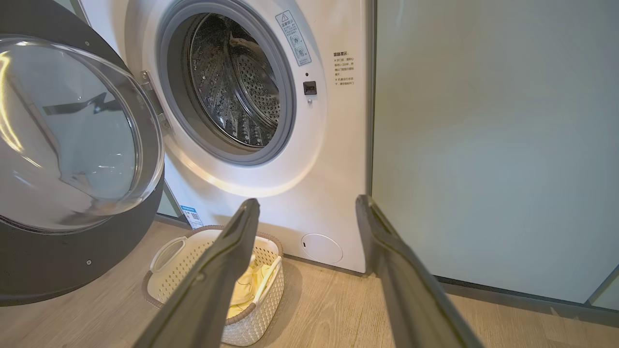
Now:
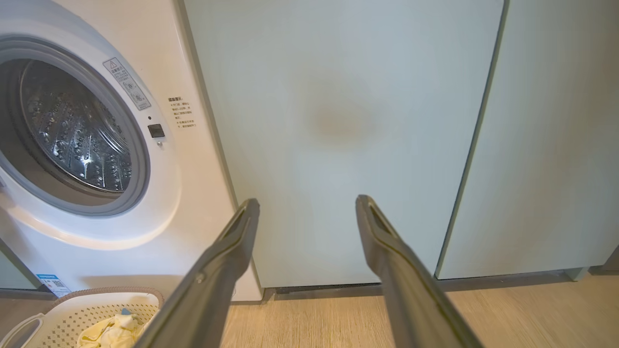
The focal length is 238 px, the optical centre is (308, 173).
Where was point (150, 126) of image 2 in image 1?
[305, 83]
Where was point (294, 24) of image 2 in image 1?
out of view
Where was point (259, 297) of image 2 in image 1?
[363, 270]
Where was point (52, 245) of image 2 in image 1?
[198, 183]
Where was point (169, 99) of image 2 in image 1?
[334, 54]
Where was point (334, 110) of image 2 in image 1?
[527, 75]
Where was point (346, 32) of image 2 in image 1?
out of view
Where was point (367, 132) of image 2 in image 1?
[563, 107]
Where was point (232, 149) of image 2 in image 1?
[385, 112]
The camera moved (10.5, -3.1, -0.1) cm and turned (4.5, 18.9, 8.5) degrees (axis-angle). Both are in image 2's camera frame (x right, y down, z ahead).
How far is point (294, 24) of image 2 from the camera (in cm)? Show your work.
Match in image 1: out of view, so can't triangulate
Depth by eye: about 30.3 cm
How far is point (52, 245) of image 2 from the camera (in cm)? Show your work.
Match in image 1: (198, 183)
Lens distortion: too large to triangulate
Depth by eye: about 51.2 cm
